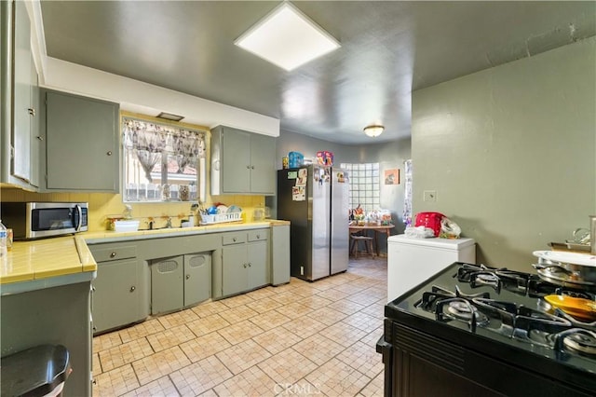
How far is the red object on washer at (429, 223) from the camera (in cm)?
262.3
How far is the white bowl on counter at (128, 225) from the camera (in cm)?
265.0
